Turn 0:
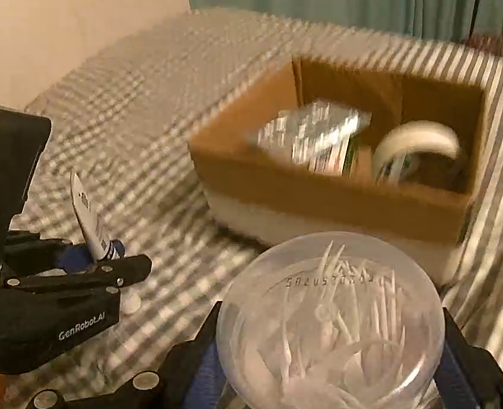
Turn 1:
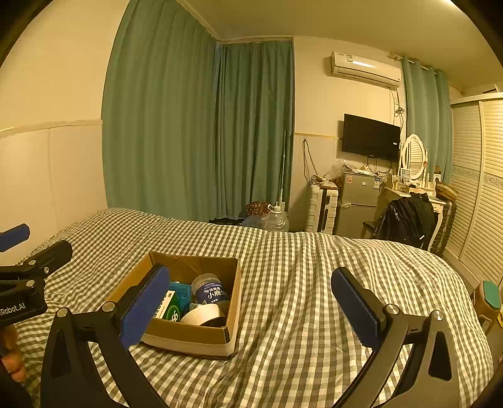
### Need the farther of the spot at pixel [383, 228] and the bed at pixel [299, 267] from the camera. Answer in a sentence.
The spot at pixel [383, 228] is farther.

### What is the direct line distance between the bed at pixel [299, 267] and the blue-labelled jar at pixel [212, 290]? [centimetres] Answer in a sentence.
It comes to 24.2 cm.

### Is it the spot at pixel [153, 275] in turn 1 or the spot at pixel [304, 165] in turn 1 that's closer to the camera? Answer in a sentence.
I'd say the spot at pixel [153, 275] in turn 1.

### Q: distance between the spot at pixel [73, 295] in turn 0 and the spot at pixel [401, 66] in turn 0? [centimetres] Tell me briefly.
About 56.1 cm, straight-line.

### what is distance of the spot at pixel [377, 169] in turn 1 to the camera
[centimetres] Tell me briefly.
Close to 186.8 cm.

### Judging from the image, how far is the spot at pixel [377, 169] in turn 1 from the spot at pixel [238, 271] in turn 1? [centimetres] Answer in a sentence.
It comes to 220.0 cm.

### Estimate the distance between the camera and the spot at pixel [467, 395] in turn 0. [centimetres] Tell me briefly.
6.7 cm.

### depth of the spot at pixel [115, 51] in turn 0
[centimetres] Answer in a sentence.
I'd say 75.0 cm.

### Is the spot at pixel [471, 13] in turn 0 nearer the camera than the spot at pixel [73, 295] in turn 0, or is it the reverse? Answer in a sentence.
The nearer one is the spot at pixel [73, 295] in turn 0.

